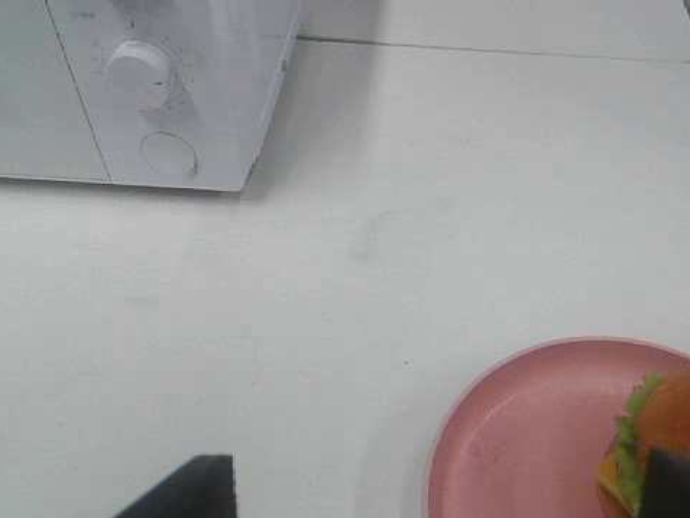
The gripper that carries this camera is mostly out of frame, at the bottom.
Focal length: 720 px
[request] What move in the plane at right angles to the fingers makes the tool tip face the white microwave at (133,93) head-on?
[reply] 174 mm to the left; 43 mm up
[request] Based on this wrist cam shot, is the round button at (168,152) left of where the TCP is now? Return a boolean.
[reply] True
[request] Would the gripper still be short of the white microwave after advancing 700 mm in the direction it points? Return a boolean.
[reply] False
[request] fingertips to the round button at (168,152), forward component along the gripper's pointing direction only?
[reply] 398 mm
